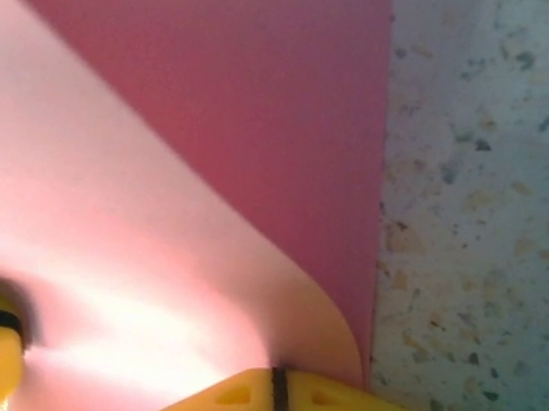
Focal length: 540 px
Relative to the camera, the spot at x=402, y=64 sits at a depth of 6.3 cm.
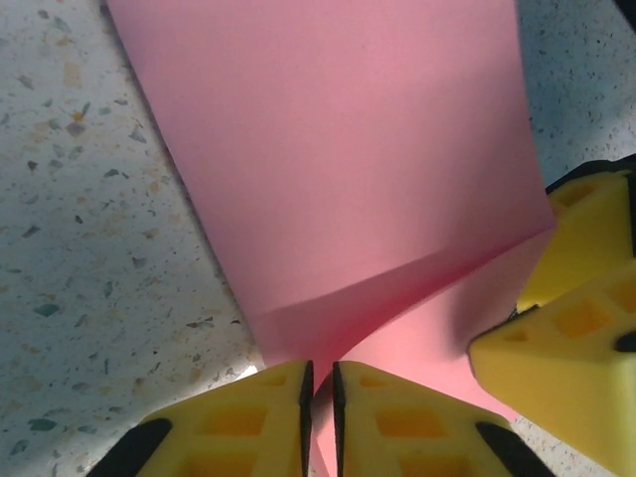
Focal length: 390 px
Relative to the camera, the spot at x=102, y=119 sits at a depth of 8.7 cm.
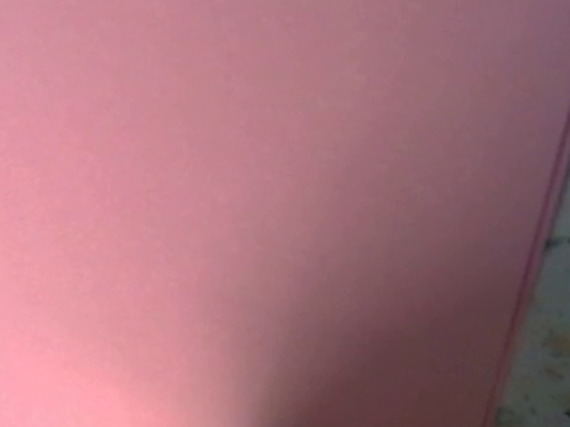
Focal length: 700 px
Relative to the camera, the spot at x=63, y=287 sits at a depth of 9.4 cm.
